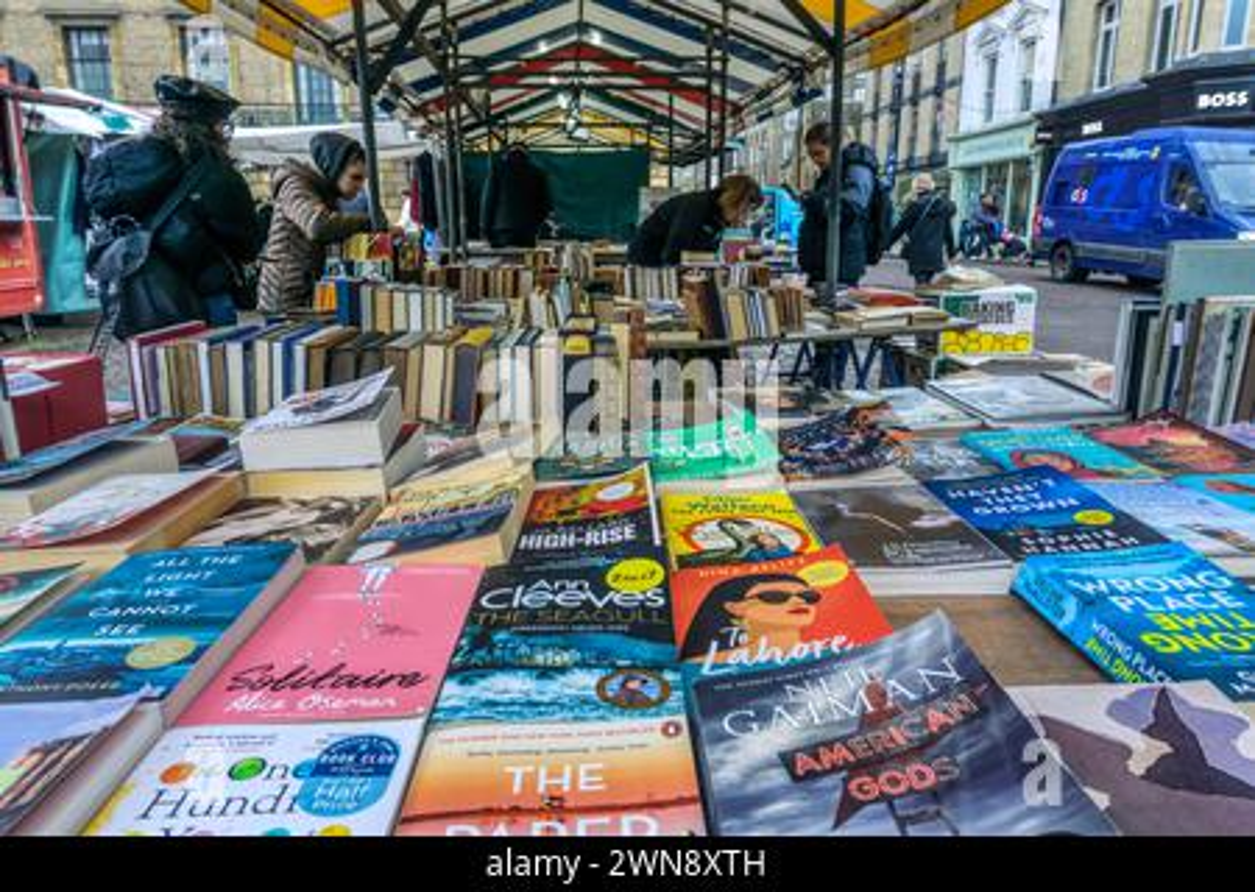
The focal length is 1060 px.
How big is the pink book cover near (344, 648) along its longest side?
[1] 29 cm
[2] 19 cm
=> [2]
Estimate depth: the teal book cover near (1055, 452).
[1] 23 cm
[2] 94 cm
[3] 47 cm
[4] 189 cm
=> [2]
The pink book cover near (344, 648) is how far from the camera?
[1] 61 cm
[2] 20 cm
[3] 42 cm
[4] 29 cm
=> [1]
